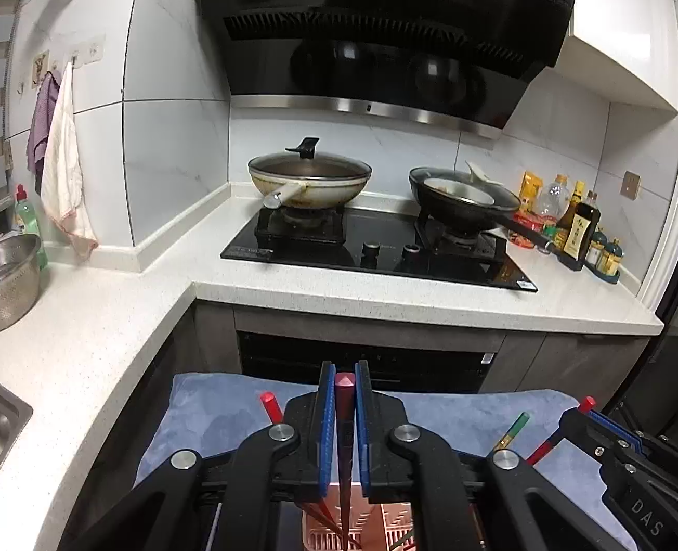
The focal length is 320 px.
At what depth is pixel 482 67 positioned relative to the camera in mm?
699

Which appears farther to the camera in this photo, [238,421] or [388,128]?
[388,128]

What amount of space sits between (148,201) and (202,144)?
0.306 m

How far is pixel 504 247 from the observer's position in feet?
2.551

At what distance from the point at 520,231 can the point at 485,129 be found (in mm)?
494

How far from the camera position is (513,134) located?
37.17 inches

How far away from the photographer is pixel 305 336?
65.0cm

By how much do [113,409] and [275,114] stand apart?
0.970 metres

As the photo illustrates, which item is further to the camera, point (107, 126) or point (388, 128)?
point (388, 128)

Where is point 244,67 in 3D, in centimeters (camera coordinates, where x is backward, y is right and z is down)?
(-77.8, -28.2, -62.0)

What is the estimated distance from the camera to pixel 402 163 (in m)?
1.031

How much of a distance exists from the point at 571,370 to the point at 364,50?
3.463ft

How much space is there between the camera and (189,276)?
60.1cm

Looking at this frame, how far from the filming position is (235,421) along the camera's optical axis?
0.390 meters

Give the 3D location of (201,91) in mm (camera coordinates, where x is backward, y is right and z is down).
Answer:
(-724, -382, -514)

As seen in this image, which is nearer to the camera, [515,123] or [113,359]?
[113,359]

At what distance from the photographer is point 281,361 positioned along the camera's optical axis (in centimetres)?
69.6
